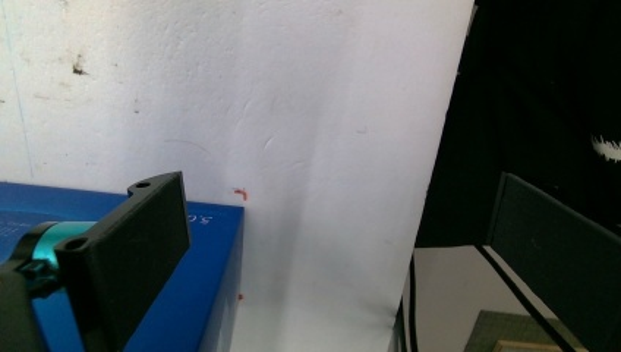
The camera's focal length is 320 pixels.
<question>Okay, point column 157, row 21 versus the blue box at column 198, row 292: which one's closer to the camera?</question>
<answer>blue box at column 198, row 292</answer>
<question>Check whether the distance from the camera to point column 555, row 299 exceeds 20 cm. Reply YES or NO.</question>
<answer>NO</answer>
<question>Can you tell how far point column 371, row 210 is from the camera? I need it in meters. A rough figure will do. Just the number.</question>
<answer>0.25</answer>
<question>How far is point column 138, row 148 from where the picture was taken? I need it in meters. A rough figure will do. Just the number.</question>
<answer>0.23</answer>
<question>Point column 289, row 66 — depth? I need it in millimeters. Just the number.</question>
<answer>217</answer>
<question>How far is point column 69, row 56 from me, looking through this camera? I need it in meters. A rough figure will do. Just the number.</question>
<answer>0.20</answer>
